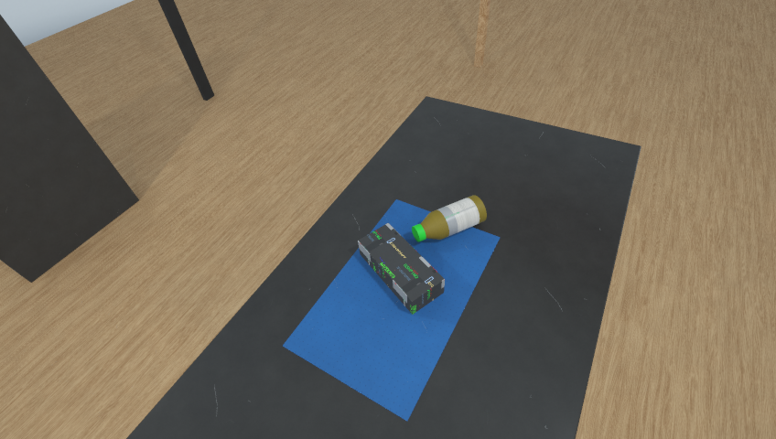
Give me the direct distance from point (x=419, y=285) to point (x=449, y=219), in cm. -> 14.1
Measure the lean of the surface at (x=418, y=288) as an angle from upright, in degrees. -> 90
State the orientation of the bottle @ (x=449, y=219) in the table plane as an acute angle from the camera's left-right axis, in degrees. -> 25
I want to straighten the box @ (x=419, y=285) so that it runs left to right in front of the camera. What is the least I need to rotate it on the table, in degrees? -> 54
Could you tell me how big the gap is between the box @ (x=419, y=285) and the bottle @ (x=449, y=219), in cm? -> 2.6
